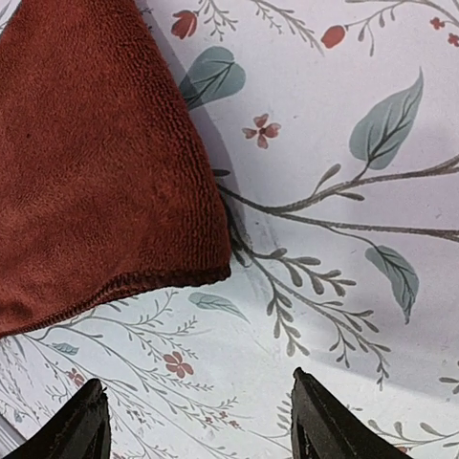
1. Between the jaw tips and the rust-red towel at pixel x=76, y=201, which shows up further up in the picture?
the rust-red towel at pixel x=76, y=201
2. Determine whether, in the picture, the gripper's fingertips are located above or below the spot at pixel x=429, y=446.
above
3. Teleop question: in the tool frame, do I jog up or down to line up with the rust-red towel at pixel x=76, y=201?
up
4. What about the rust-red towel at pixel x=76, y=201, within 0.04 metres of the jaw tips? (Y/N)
N
